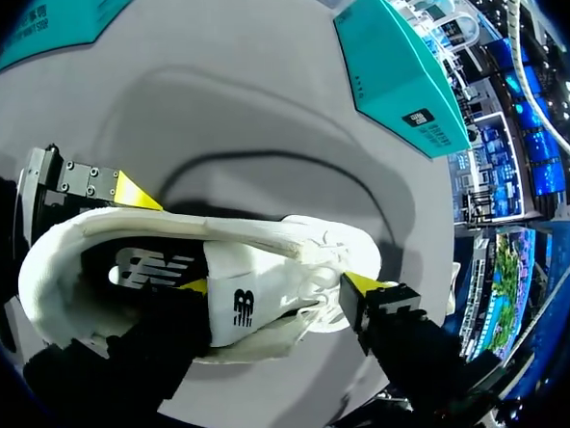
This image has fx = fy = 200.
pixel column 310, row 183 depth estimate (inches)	9.2
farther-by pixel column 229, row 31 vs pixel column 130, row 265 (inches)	3.4
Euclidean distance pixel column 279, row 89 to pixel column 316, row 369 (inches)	14.9
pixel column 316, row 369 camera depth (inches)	8.8
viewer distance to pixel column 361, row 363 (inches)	10.7
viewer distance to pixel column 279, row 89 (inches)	8.7
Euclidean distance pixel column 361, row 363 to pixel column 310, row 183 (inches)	12.8
